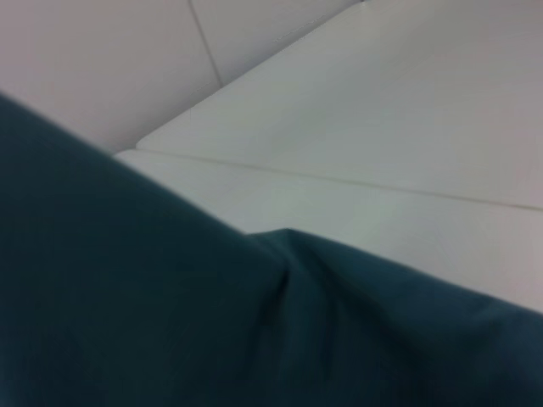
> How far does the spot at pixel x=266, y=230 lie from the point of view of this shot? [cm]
Depth: 42.8 cm.
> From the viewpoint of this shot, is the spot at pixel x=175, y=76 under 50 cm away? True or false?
false
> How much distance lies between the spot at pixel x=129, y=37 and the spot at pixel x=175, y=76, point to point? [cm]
Estimated: 9.2 cm.
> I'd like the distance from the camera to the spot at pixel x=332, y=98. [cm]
I'd say 64.1 cm.
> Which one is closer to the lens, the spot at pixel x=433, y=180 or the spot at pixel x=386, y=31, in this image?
Closer: the spot at pixel x=433, y=180
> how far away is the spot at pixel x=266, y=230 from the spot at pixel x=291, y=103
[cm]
~29.6 cm
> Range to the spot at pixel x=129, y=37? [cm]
75.4 cm from the camera.
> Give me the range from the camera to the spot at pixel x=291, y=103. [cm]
It's about 67.8 cm away.
